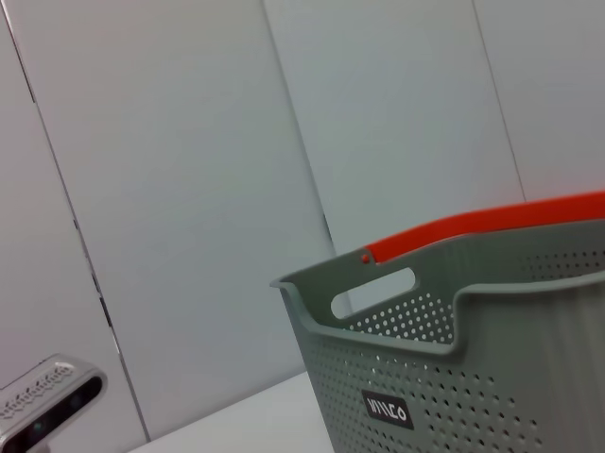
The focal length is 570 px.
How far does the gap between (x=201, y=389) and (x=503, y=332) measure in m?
0.66

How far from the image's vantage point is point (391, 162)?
77.6 centimetres

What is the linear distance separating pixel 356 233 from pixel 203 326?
0.28 meters

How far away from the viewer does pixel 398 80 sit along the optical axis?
0.72 metres

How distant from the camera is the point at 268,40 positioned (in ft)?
3.09

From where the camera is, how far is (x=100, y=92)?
834 mm

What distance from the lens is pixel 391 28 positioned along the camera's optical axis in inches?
27.93

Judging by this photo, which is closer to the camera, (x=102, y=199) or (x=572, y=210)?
(x=572, y=210)

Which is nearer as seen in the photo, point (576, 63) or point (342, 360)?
point (342, 360)

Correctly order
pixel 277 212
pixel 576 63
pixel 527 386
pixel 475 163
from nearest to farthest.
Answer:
pixel 527 386 → pixel 576 63 → pixel 475 163 → pixel 277 212

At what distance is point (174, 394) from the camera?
847 millimetres

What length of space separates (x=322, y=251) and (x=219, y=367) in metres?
0.25

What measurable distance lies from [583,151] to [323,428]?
1.358 feet

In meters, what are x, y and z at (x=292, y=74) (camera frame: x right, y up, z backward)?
(-0.025, 0.250, -0.923)

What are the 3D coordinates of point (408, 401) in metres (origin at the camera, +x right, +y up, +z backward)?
(0.067, -0.114, -0.380)

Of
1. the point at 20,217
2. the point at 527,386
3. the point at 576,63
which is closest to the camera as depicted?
the point at 527,386

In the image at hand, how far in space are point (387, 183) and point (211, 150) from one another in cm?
28.5

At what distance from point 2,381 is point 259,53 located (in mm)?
610

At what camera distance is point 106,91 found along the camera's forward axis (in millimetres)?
837

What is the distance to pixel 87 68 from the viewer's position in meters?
0.83

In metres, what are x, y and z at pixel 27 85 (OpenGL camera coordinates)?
(-0.386, 0.199, -0.796)

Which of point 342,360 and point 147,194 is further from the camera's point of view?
point 147,194

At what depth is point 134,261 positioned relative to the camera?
84.0 centimetres
